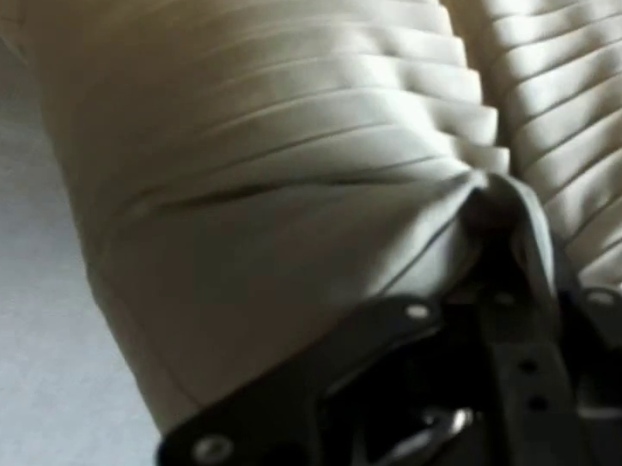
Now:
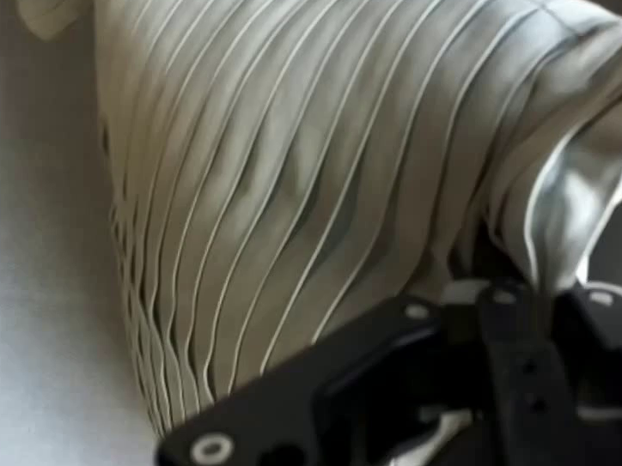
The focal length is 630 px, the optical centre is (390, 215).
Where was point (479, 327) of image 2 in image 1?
on the gripper
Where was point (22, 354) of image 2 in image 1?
[18, 239]
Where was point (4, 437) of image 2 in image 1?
out of view
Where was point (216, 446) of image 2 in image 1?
on the gripper
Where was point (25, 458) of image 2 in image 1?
out of view
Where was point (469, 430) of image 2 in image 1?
on the gripper
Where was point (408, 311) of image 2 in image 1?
on the gripper
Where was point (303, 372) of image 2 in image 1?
on the gripper
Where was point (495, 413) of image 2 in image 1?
on the gripper
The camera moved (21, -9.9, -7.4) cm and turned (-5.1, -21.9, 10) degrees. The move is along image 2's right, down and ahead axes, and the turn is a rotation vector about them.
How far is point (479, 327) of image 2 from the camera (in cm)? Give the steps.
In image 1: it moves with the camera, so can't triangulate
Estimated depth ≈ 11.7 cm
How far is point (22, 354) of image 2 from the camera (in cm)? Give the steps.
In image 1: (18, 239)
Lens distortion: small
Corrected for the turn = (18, 239) rotated by (5.1, 21.9, -10) degrees = (297, 220)
Parallax in x = 297 − 22 = 275 px
Pixels from centre = 297 − 390 = -93 px
Depth = (focal length × move right − pixels from centre × move ahead) ÷ parallax = (630 × 21 − (-93) × (-7.4)) ÷ 275 = (13230 − 688.2) ÷ 275 = 12541.8 ÷ 275 = 45.6 cm
